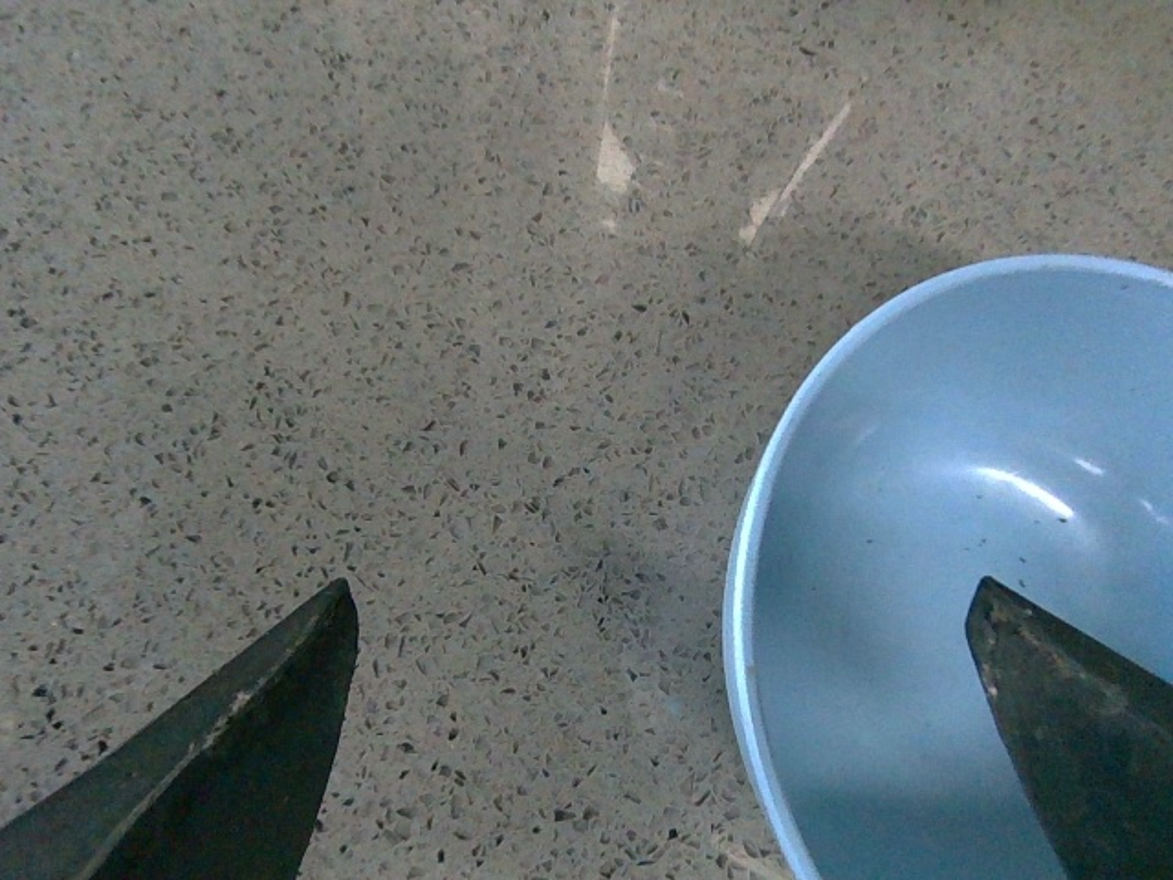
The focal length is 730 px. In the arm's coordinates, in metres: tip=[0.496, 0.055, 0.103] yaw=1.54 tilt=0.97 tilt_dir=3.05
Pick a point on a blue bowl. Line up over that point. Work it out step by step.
Blue bowl: at (983, 431)
Where the gripper would land: (596, 668)
Error right in the picture: about 0.091 m
Error up in the picture: about 0.056 m
Picture right, in the arm's axes = (cos(yaw), sin(yaw)) = (cos(1.54), sin(1.54)) = (0.031, 1.000)
Picture up, in the arm's axes = (-sin(yaw), cos(yaw)) = (-1.000, 0.031)
Move = error right * picture right + error up * picture up = 0.091 * (0.031, 1.000) + 0.056 * (-1.000, 0.031) = (-0.053, 0.093) m
Target = tip + move = (0.496, 0.055) + (-0.053, 0.093) = (0.443, 0.148) m
Length of the move = sqrt((-0.053)^2 + 0.093^2) = 0.107 m
Lined up before moving (within 0.02 m)? 0.107 >= 0.02, so no
